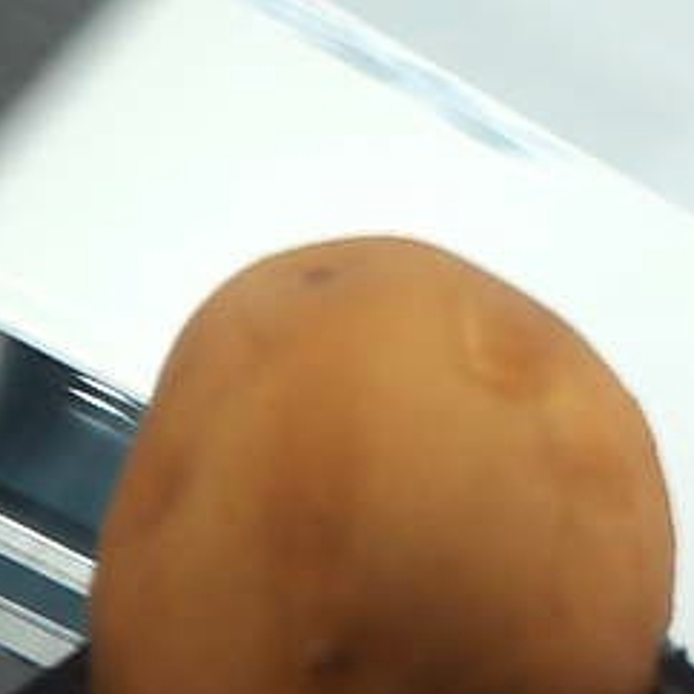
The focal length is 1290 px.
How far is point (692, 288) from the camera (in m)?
0.510
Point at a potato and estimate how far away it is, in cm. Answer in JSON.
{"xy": [382, 592], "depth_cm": 9.9}
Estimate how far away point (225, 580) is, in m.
0.102
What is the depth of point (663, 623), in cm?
11.9
